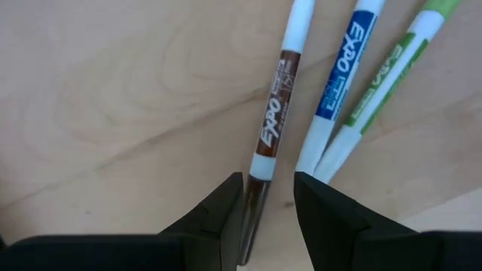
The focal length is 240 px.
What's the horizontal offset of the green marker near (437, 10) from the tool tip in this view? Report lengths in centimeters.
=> Right: 6.9 centimeters
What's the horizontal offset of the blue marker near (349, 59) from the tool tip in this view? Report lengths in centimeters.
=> Right: 3.4 centimeters
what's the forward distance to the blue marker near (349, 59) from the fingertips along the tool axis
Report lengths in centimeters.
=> Around 1.0 centimeters
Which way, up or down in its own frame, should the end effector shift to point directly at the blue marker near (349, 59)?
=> Up
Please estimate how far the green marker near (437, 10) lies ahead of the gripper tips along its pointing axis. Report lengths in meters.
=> Around 0.014 meters
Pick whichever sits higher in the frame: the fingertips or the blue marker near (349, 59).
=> The blue marker near (349, 59)
